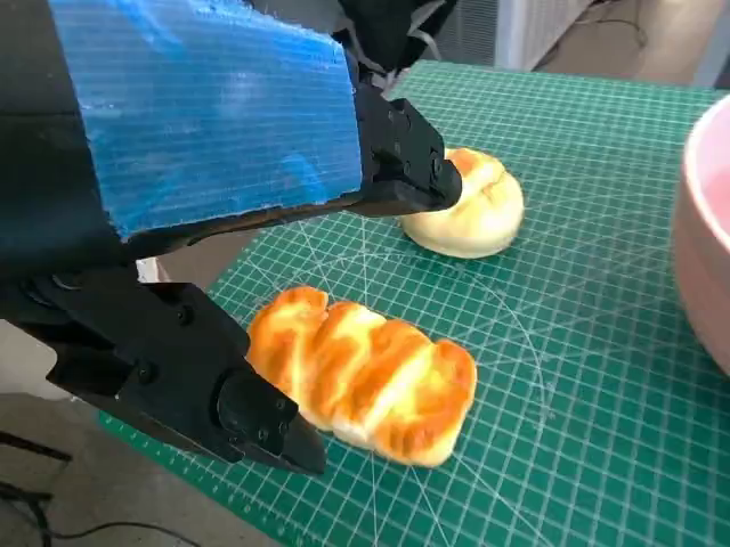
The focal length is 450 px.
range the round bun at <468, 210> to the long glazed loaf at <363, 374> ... 12.0 cm
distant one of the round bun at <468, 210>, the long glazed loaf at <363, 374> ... the round bun
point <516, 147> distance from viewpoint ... 35.3 cm
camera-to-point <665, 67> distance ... 169.8 cm
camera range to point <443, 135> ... 37.6 cm
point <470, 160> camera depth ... 26.9 cm
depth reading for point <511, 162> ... 34.0 cm
